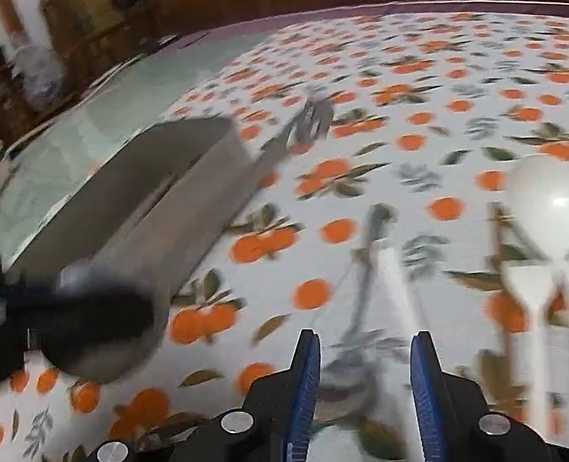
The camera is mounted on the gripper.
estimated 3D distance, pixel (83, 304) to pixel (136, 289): 1.8 centimetres
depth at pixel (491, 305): 17.8 centimetres
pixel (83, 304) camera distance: 11.2 centimetres
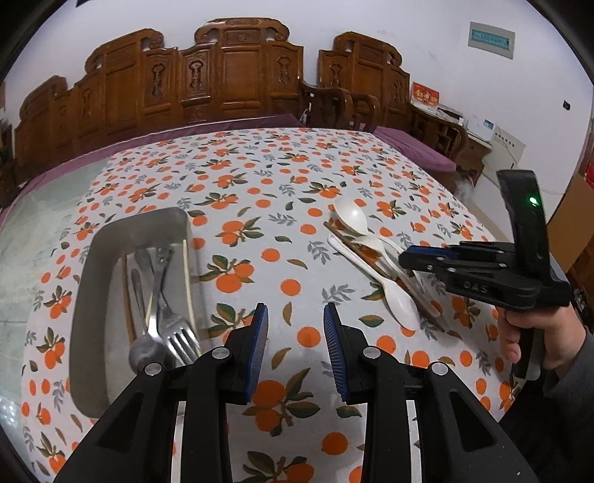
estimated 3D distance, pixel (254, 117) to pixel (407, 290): 119.0 centimetres
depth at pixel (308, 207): 33.6 centimetres
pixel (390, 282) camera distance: 23.3 centimetres
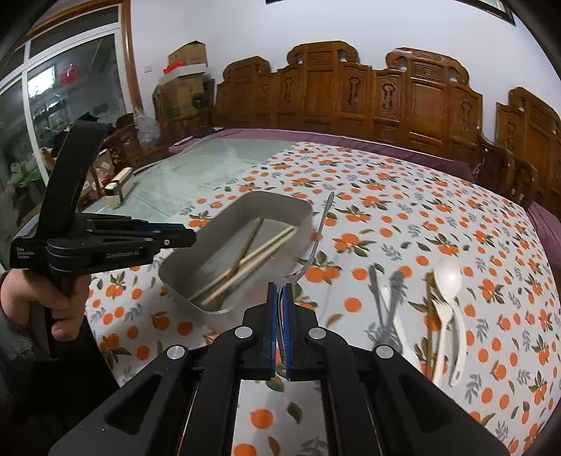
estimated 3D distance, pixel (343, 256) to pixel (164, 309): 25.6 centimetres
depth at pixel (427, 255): 27.1 centimetres
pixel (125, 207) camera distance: 51.9 centimetres
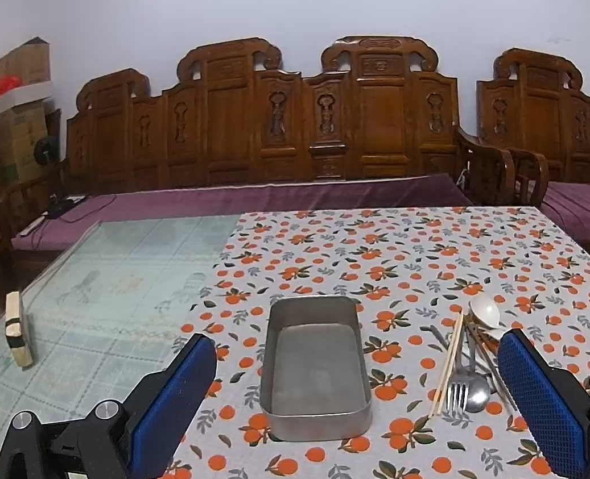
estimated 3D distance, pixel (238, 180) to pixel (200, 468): 138.7 centimetres
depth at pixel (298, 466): 32.4 centimetres
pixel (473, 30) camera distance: 126.5 centimetres
